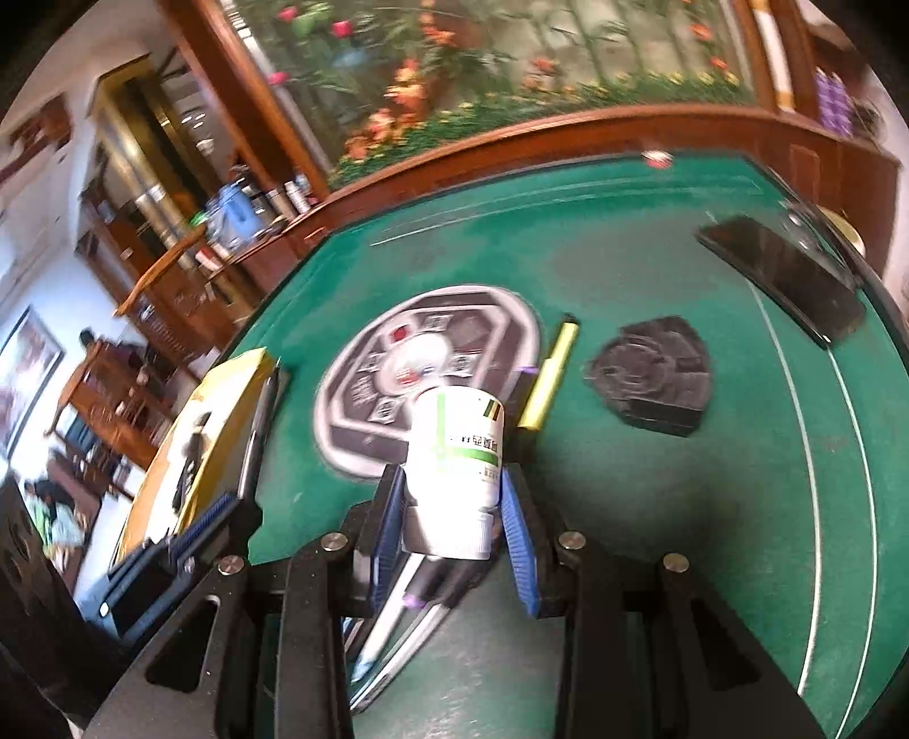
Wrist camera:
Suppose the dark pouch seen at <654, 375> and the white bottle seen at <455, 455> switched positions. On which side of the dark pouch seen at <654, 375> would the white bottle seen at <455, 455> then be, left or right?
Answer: right
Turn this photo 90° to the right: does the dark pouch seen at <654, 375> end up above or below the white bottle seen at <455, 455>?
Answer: below
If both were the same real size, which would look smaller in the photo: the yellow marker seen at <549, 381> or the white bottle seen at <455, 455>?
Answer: the yellow marker
